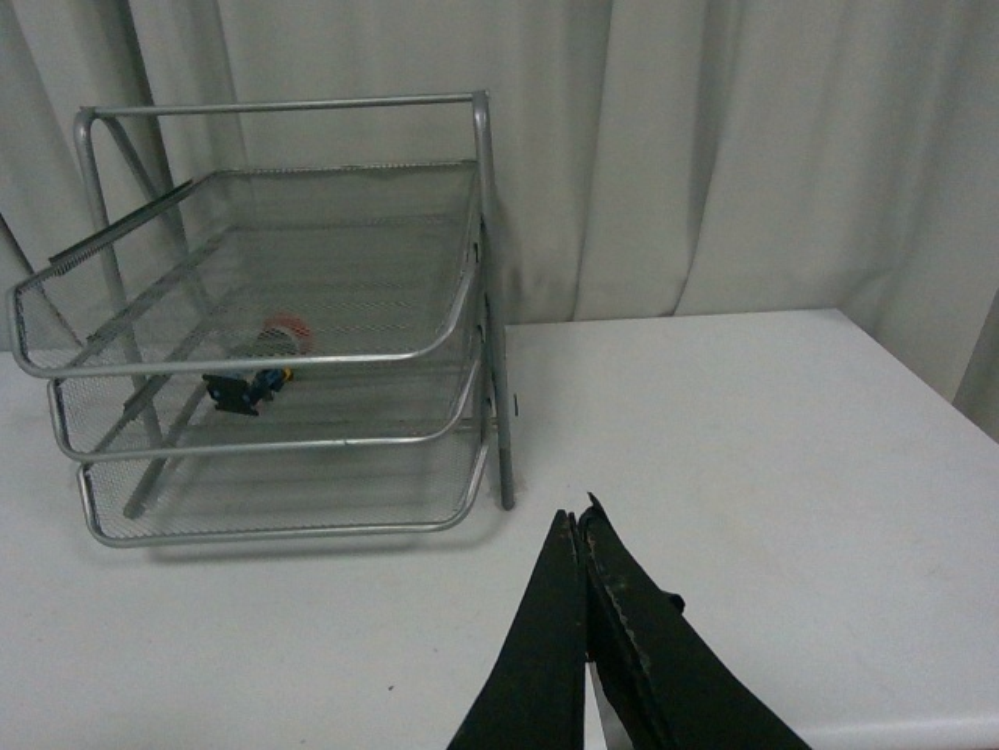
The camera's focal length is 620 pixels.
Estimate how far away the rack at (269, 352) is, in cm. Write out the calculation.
Real size ≈ 28.3 cm
Opposite edges: (12, 331), (500, 308)
Apparent size = √((500 − 12)² + (331 − 308)²) = 489 px
Distance from the camera = focal length × real size / apparent size = 620 × 28.3 / 489 = 35.9 cm
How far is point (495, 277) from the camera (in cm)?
42.0
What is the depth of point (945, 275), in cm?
63.2
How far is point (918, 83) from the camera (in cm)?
56.3
